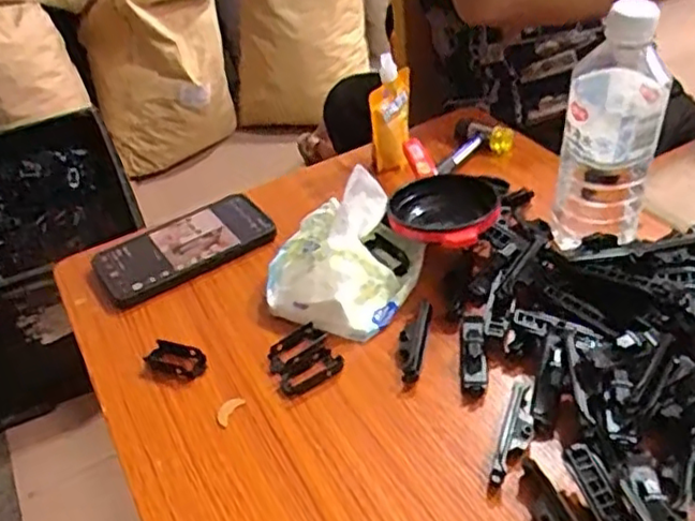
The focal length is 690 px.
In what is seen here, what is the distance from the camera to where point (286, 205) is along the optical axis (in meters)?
0.764

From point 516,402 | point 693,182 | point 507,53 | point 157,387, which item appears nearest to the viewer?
point 516,402

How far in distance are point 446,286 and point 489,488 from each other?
18.3 cm

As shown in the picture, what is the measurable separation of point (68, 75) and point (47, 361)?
773 mm

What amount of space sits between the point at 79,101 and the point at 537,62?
1303 millimetres

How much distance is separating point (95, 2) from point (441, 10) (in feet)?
3.880

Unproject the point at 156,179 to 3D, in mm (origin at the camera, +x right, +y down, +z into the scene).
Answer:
(-588, -249, 2123)

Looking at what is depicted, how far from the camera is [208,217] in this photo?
0.677 meters

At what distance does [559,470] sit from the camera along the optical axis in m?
0.446

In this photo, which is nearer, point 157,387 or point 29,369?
point 157,387

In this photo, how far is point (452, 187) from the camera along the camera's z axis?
63.1cm

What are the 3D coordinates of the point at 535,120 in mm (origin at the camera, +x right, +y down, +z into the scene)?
(246, -183, 903)

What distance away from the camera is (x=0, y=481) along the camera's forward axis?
1.292 m

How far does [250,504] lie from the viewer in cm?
44.3

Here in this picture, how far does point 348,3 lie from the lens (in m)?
1.880

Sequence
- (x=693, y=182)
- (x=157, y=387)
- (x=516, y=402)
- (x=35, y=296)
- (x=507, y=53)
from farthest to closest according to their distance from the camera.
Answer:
(x=35, y=296), (x=507, y=53), (x=693, y=182), (x=157, y=387), (x=516, y=402)

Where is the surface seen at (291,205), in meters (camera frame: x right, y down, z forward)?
(-0.062, -0.061, 0.766)

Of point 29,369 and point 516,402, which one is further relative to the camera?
point 29,369

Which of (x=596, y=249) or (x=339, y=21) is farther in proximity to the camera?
(x=339, y=21)

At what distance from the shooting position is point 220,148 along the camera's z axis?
2.177 m

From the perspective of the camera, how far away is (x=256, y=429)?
1.620ft

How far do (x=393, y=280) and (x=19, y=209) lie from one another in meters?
1.368
